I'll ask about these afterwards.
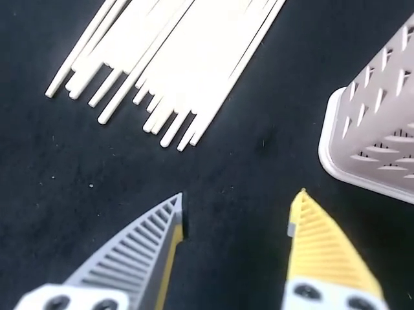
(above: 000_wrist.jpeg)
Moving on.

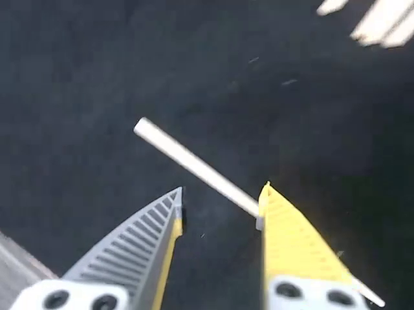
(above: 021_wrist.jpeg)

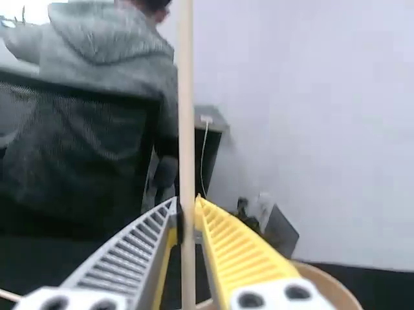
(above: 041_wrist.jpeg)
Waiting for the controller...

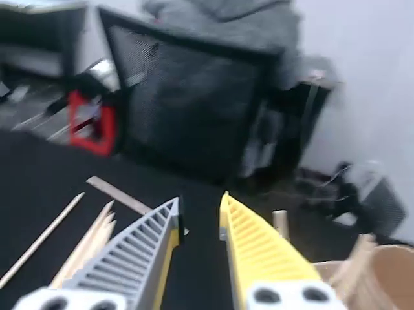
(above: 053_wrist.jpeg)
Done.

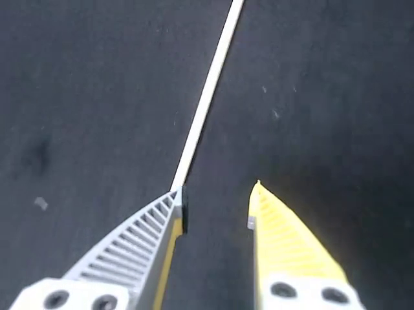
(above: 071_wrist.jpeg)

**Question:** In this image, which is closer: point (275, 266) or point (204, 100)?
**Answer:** Point (275, 266)

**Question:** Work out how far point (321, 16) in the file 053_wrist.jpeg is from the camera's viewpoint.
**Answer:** 133.5 centimeters

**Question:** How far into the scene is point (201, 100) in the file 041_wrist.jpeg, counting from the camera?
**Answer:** 175.1 centimeters

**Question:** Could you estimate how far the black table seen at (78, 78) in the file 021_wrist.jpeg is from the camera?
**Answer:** 17.5 centimeters

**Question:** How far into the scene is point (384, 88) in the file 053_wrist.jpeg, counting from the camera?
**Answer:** 140.4 centimeters

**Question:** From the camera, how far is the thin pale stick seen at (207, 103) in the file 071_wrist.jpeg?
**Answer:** 18.5 centimeters

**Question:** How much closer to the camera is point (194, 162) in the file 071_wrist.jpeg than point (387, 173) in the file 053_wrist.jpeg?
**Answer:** 113.6 centimeters

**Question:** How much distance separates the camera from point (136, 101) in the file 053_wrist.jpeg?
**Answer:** 83.9 centimeters

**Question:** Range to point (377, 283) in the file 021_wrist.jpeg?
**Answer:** 19.1 centimeters

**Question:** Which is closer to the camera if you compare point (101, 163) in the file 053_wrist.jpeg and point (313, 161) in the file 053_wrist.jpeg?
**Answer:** Point (101, 163) in the file 053_wrist.jpeg

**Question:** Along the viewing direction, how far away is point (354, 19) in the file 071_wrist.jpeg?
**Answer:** 17.0 centimeters

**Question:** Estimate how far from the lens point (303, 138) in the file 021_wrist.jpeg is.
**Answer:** 17.5 centimeters

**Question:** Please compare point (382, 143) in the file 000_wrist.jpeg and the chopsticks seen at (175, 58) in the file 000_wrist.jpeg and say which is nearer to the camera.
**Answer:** Point (382, 143) in the file 000_wrist.jpeg

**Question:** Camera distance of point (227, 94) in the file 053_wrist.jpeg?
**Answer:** 74.2 centimeters

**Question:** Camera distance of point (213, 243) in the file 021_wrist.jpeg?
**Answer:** 19.1 centimeters

